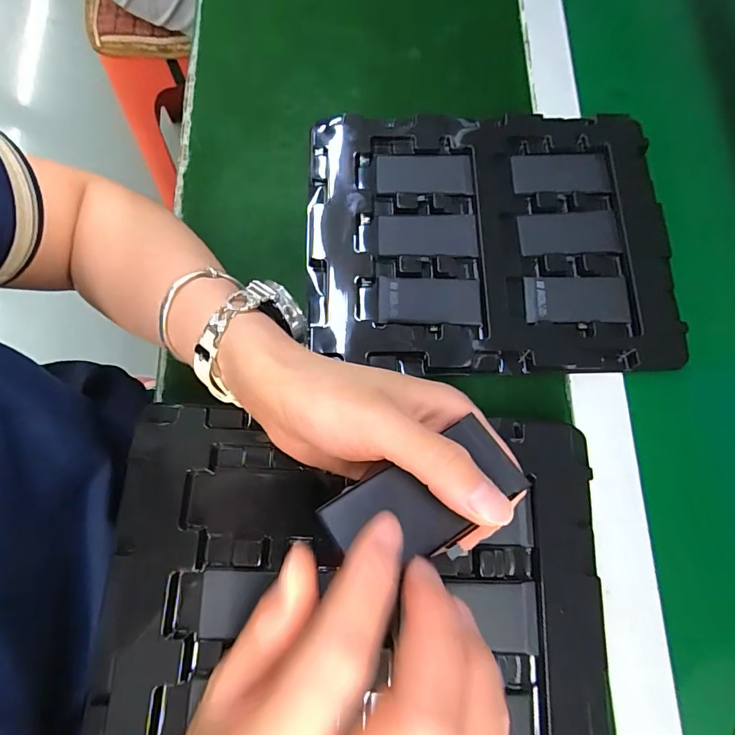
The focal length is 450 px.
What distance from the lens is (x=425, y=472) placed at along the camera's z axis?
0.168 meters

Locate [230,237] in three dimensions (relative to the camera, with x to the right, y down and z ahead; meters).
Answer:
(-0.110, -0.104, 0.361)

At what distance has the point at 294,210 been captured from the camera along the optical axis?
36.5 cm

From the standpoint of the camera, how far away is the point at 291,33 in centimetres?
40.3

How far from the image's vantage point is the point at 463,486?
16.3 cm

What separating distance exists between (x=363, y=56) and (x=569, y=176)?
8.26 inches

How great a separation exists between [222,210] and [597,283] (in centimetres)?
30.2

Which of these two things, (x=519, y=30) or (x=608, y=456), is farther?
(x=519, y=30)

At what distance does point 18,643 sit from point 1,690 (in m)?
0.018

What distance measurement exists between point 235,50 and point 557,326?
377 mm

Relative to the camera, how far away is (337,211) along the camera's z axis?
0.352m

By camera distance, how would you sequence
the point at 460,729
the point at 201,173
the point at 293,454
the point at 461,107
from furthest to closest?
1. the point at 461,107
2. the point at 201,173
3. the point at 293,454
4. the point at 460,729

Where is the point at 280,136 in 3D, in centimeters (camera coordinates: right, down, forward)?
(-7.5, -19.9, 38.8)

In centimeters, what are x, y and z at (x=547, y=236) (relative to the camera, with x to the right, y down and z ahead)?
(14.0, -10.2, 35.1)

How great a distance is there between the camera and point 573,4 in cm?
49.2

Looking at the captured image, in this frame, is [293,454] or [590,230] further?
[590,230]

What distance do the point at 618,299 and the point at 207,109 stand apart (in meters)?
0.380

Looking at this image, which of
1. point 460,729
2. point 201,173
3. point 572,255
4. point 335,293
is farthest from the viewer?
point 201,173

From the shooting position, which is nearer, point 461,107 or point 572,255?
point 572,255

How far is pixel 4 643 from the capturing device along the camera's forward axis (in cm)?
19.7

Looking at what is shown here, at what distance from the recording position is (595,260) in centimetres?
34.8

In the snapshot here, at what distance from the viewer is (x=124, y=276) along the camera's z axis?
0.914 ft

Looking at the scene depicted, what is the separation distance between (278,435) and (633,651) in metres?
0.267
